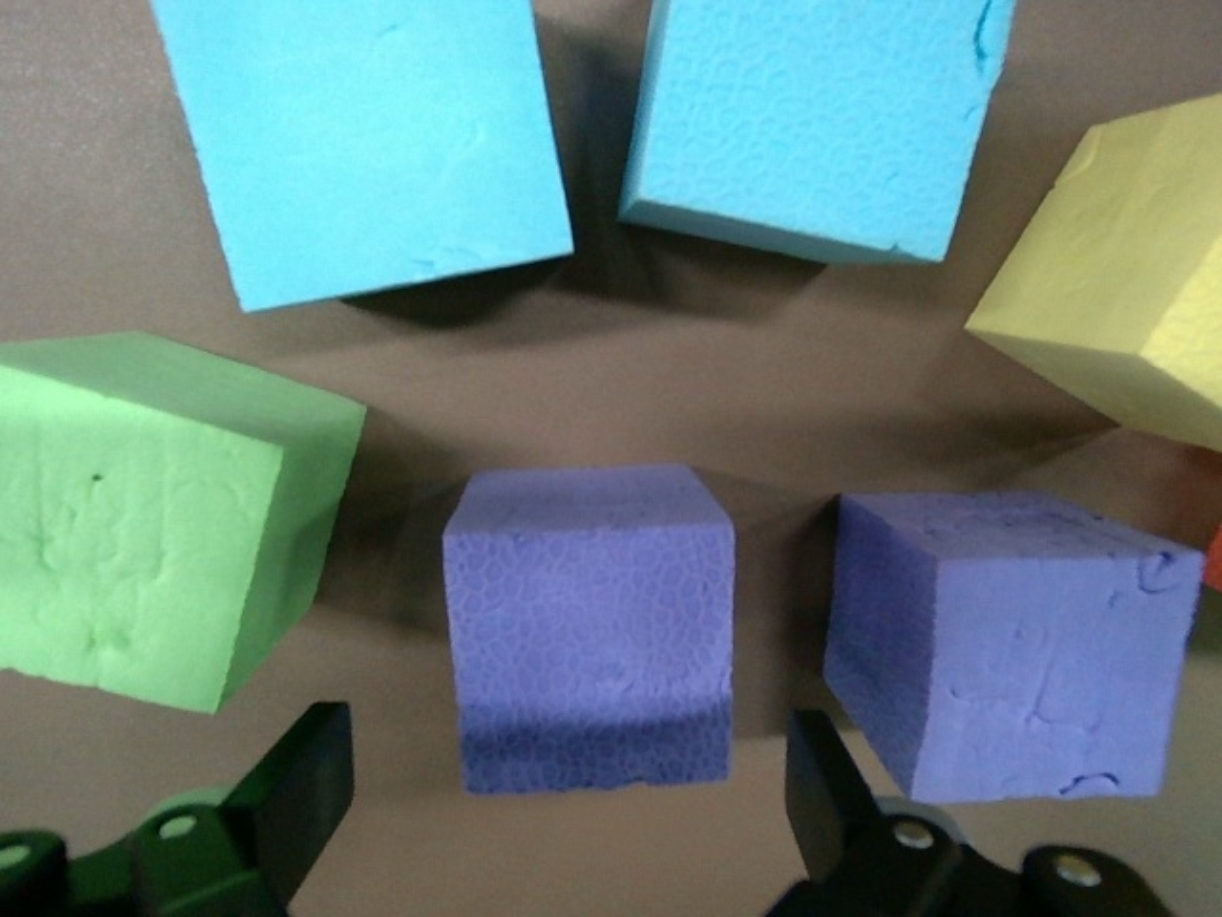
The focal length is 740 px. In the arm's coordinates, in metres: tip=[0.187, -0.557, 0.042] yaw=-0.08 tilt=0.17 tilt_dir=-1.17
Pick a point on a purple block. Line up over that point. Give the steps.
Purple block: pixel (1007, 639)
Spot straight below the gripper: (570, 746)
Offset right in the picture ≈ 0.094 m
Offset up in the picture ≈ 0.025 m
Picture right, in the arm's axes = (cos(yaw), sin(yaw)) = (cos(-0.08), sin(-0.08)) = (0.997, -0.080)
Picture up, in the arm's axes = (-sin(yaw), cos(yaw)) = (0.080, 0.997)
Move = offset right · picture right + offset up · picture up = 0.094 · (0.997, -0.080) + 0.025 · (0.080, 0.997) = (0.096, 0.017) m
Target = tip + move = (0.187, -0.557) + (0.096, 0.017) = (0.283, -0.540) m
Length of the move = √(0.096² + 0.017²) = 0.097 m
Lined up already (within 0.02 m)? 0.097 ≥ 0.02, so no
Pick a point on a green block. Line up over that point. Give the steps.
Green block: pixel (172, 472)
Spot straight below the gripper: (570, 746)
Offset right in the picture ≈ -0.073 m
Offset up in the picture ≈ 0.067 m
Picture right, in the arm's axes = (cos(yaw), sin(yaw)) = (cos(-0.08), sin(-0.08)) = (0.997, -0.080)
Picture up, in the arm's axes = (-sin(yaw), cos(yaw)) = (0.080, 0.997)
Move = offset right · picture right + offset up · picture up = -0.073 · (0.997, -0.080) + 0.067 · (0.080, 0.997) = (-0.067, 0.073) m
Target = tip + move = (0.187, -0.557) + (-0.067, 0.073) = (0.120, -0.484) m
Length of the move = √((-0.067)² + 0.073²) = 0.099 m
Lined up already (within 0.02 m)? 0.099 ≥ 0.02, so no
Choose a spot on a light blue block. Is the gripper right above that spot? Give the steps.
Light blue block: pixel (808, 128)
Spot straight below the gripper: (570, 746)
Offset right in the picture ≈ 0.045 m
Offset up in the picture ≈ 0.126 m
Picture right, in the arm's axes = (cos(yaw), sin(yaw)) = (cos(-0.08), sin(-0.08)) = (0.997, -0.080)
Picture up, in the arm's axes = (-sin(yaw), cos(yaw)) = (0.080, 0.997)
Move = offset right · picture right + offset up · picture up = 0.045 · (0.997, -0.080) + 0.126 · (0.080, 0.997) = (0.055, 0.122) m
Target = tip + move = (0.187, -0.557) + (0.055, 0.122) = (0.242, -0.435) m
Length of the move = √(0.055² + 0.122²) = 0.134 m
Lined up (within 0.02 m)? 0.134 ≥ 0.02, so no
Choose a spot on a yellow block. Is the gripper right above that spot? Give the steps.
Yellow block: pixel (1104, 297)
Spot straight below the gripper: (570, 746)
Offset right in the picture ≈ 0.118 m
Offset up in the picture ≈ 0.096 m
Picture right, in the arm's axes = (cos(yaw), sin(yaw)) = (cos(-0.08), sin(-0.08)) = (0.997, -0.080)
Picture up, in the arm's axes = (-sin(yaw), cos(yaw)) = (0.080, 0.997)
Move = offset right · picture right + offset up · picture up = 0.118 · (0.997, -0.080) + 0.096 · (0.080, 0.997) = (0.125, 0.086) m
Target = tip + move = (0.187, -0.557) + (0.125, 0.086) = (0.312, -0.471) m
Length of the move = √(0.125² + 0.086²) = 0.152 m
Lined up (within 0.02 m)? 0.152 ≥ 0.02, so no
